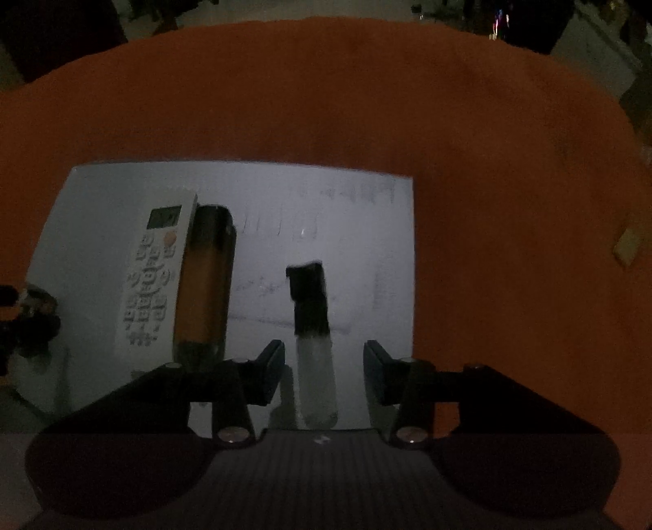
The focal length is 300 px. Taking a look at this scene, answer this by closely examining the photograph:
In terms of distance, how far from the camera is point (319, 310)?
6.71 inches

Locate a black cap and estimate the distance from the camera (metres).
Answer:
(311, 309), 0.169 metres

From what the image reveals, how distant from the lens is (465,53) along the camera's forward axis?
1.110 feet

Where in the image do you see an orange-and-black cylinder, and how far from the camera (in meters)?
[206, 277], 0.176 meters

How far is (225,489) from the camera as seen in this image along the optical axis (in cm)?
4.0

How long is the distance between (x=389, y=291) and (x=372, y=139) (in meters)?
0.165

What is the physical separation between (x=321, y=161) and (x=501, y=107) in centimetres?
25.6

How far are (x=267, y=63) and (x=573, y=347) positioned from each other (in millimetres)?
474

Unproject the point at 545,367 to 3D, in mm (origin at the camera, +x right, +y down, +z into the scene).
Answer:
(190, 80, 200)

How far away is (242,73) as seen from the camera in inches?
12.66

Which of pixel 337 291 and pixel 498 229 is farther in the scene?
pixel 498 229

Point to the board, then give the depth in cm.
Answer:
(367, 245), 20.2 cm

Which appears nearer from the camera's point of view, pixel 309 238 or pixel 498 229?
pixel 309 238

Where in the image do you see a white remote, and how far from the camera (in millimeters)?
(157, 269), 179 millimeters

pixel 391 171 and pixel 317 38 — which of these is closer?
pixel 391 171

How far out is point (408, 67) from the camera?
0.320 m

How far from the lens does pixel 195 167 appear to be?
8.82 inches

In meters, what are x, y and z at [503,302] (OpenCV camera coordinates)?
(0.149, 0.024, 0.220)

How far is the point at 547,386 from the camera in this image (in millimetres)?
195

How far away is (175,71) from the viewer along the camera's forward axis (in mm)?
337

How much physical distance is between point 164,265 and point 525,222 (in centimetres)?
30.8

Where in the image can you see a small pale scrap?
(628, 245)
